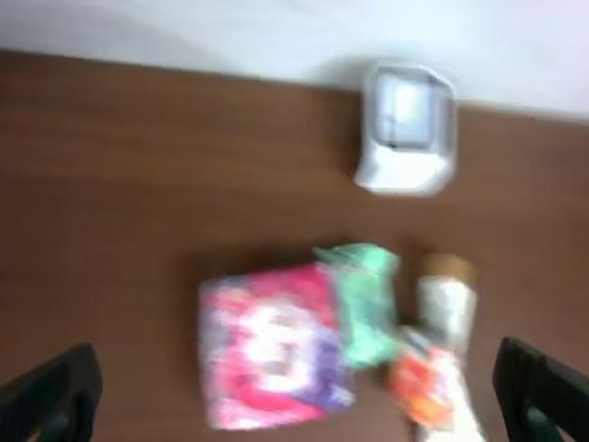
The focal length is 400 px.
Please say if the white barcode scanner at (406, 127) is on the left or right of the tool. Answer: right
whats the distance gripper tips -> the teal packet at (363, 301) Answer: ~30.6 cm
Can you tell how far the white barcode scanner at (406, 127) is from the camera? Answer: ~43.6 cm
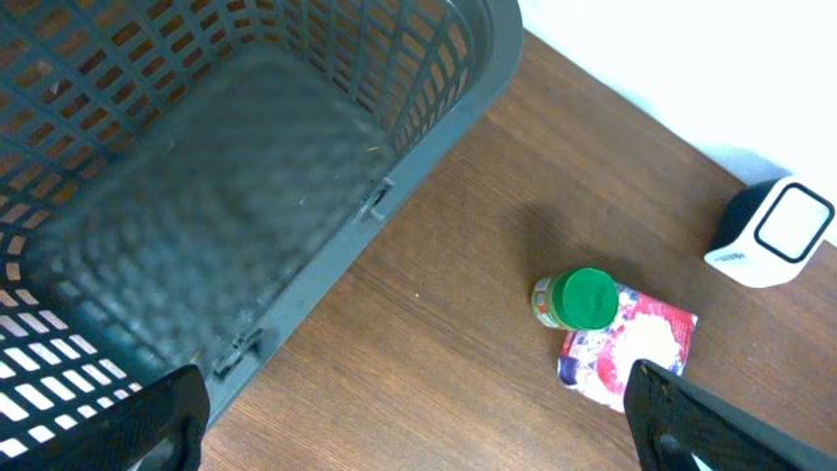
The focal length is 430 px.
Please say if the grey basket at (236, 170) is on the left or right of the tool. Answer: left
Can you tell how far the grey basket at (236, 170) is from the camera? Answer: ~47.0 cm
